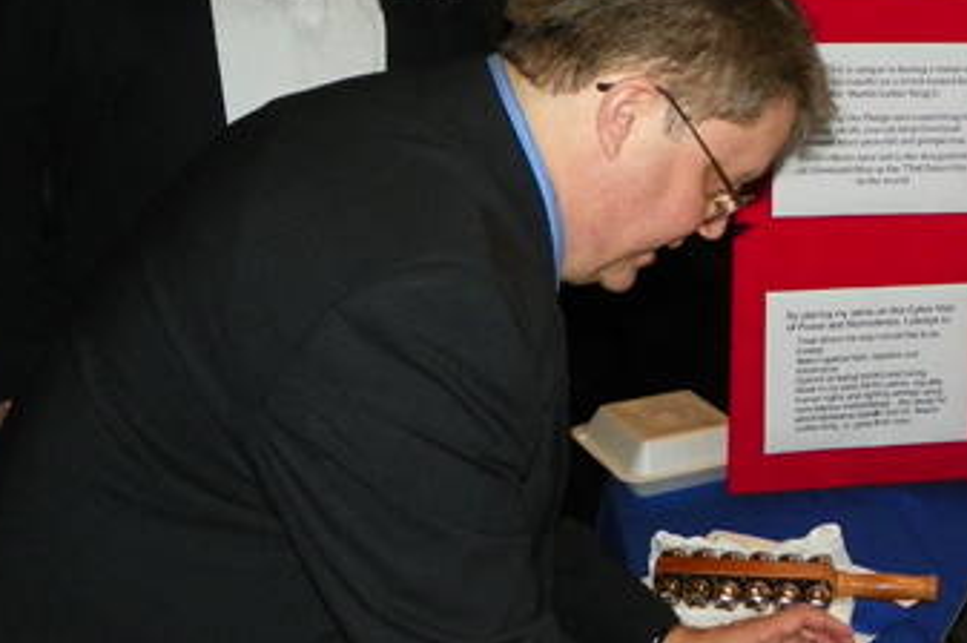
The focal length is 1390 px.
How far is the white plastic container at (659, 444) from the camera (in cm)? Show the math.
Endpoints: (577, 444), (726, 415)
Real size ≈ 18.9 cm
Size in pixels = √((726 − 577)² + (444 − 415)²) = 152 px
Distance = focal length × real size ÷ size in pixels = 1390 × 18.9 ÷ 152 = 172.8 cm
